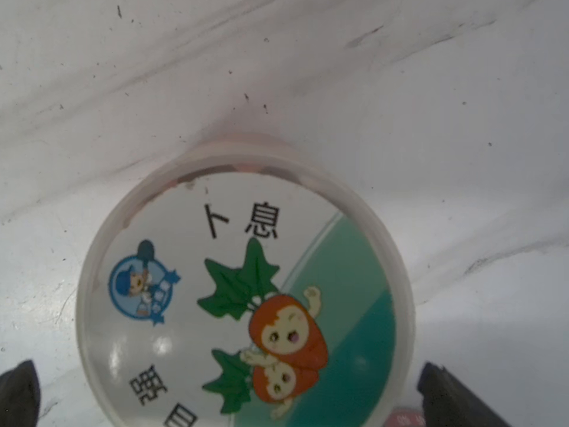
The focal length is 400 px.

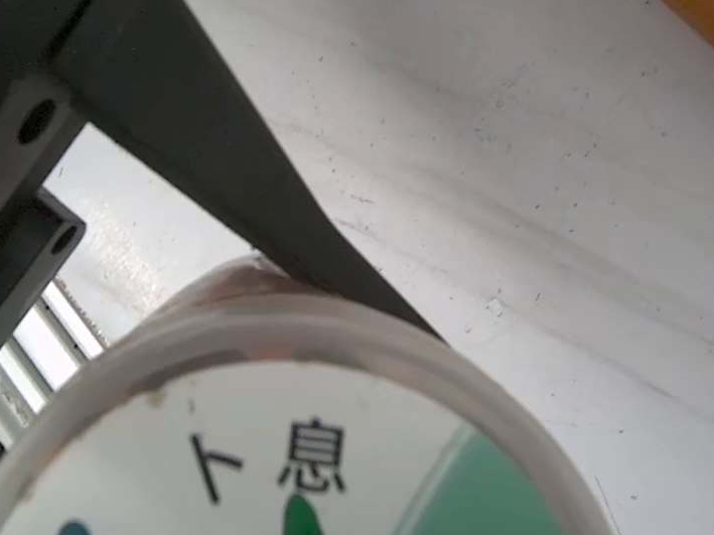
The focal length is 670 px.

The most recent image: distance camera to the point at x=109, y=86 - 0.09 metres
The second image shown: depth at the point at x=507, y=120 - 0.36 metres
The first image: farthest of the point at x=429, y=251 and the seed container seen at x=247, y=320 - the point at x=429, y=251
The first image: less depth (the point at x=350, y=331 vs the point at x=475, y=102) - the point at x=350, y=331
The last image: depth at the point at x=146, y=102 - 0.09 metres
